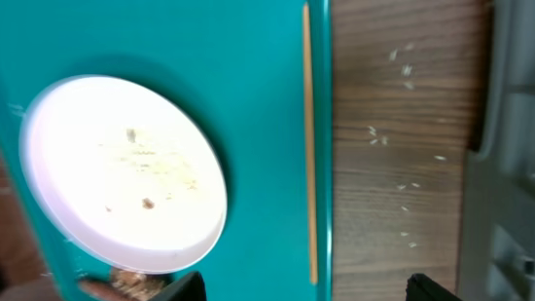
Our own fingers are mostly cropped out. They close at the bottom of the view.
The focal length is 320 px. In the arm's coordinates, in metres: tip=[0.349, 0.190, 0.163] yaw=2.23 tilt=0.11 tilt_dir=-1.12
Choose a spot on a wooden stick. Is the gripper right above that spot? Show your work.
Wooden stick: at (308, 86)
Spot straight below the gripper: (328, 135)
Gap right in the picture ~ -0.016 m
Gap up in the picture ~ 0.036 m
Picture right, in the arm's axes = (cos(yaw), sin(yaw)) = (cos(2.23), sin(2.23)) = (-0.612, 0.790)
Picture up, in the arm's axes = (-sin(yaw), cos(yaw)) = (-0.790, -0.612)
Move = gap right * picture right + gap up * picture up = -0.016 * (-0.612, 0.790) + 0.036 * (-0.790, -0.612) = (-0.019, -0.035) m
New position = tip + move = (0.349, 0.190) + (-0.019, -0.035) = (0.330, 0.155) m
Distance to move = sqrt((-0.019)**2 + (-0.035)**2) = 0.040 m
Lined up (within 0.02 m)? 0.040 >= 0.02, so no
